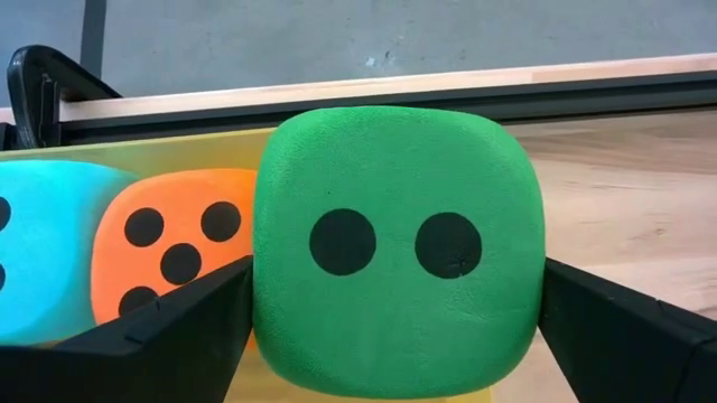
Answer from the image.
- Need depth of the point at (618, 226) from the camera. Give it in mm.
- 229 millimeters
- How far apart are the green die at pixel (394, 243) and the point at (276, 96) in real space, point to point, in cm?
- 17.5 centimeters
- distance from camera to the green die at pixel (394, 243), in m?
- 0.093 meters
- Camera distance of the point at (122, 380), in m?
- 0.054 meters
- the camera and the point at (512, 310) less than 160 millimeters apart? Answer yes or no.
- Yes
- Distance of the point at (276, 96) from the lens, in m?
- 0.234 meters
